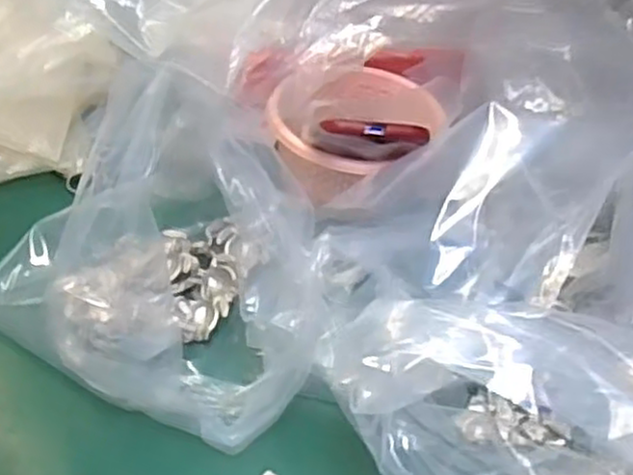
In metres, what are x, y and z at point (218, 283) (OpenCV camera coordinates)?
(-0.078, 0.037, 0.581)

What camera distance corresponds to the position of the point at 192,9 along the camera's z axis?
2.011ft

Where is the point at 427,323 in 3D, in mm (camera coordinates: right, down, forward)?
(51, 42, 375)

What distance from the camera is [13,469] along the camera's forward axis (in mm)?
448

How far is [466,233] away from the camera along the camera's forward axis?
0.581 metres

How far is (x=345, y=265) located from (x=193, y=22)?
0.241 metres

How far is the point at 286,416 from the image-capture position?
50.7 centimetres

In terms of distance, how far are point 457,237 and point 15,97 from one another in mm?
399

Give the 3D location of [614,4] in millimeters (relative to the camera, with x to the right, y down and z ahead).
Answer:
(279, -224, 793)

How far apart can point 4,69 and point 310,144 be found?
320 millimetres

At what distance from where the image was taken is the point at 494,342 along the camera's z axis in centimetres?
36.1

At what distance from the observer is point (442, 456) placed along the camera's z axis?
40.6 centimetres

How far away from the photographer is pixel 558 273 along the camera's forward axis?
0.569 m

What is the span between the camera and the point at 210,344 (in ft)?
1.782

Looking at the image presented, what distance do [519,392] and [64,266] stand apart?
34.3 cm

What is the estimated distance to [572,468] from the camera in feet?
1.556
